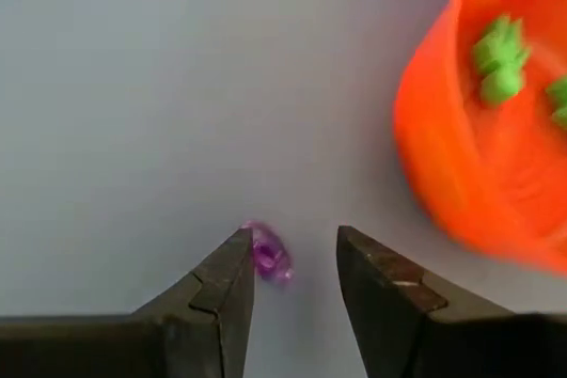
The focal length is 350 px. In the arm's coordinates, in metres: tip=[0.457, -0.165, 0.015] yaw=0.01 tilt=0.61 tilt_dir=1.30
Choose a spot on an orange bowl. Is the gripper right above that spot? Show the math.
Orange bowl: pixel (504, 179)
Going straight down, the gripper lands at: (284, 249)
Error right in the image ≈ 0.090 m
Error up in the image ≈ 0.028 m
Image right, in the arm's axes = (cos(yaw), sin(yaw)) = (cos(0.01), sin(0.01)) = (1.000, 0.010)
Image up, in the arm's axes = (-sin(yaw), cos(yaw)) = (-0.010, 1.000)
Move = error right * image right + error up * image up = 0.090 * (1.000, 0.010) + 0.028 * (-0.010, 1.000) = (0.090, 0.029) m
New position = tip + move = (0.457, -0.165) + (0.090, 0.029) = (0.547, -0.136) m
Length of the move = sqrt(0.090^2 + 0.029^2) = 0.095 m
Lined up (within 0.02 m)? 0.095 >= 0.02, so no
